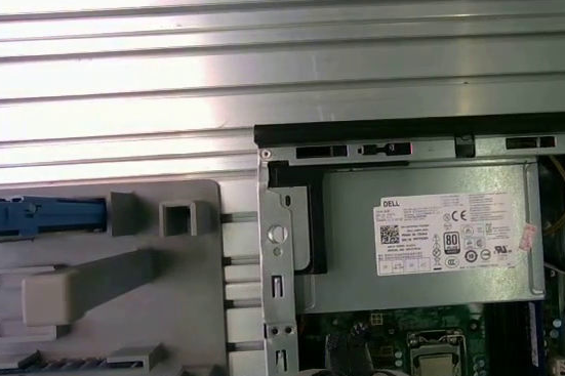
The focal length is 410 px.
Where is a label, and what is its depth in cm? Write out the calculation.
Location: (452, 232)
Endpoints: (376, 237), (513, 229)
Span in the image = √((513 - 376)² + (237 - 229)²) = 137 px
Physical span ≈ 7.6 cm
Distance = focal length · physical span / span in the image = 410 · 7.6 / 137 = 22.7 cm
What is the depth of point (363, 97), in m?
0.38
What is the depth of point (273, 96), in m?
0.38
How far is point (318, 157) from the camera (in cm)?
21.2
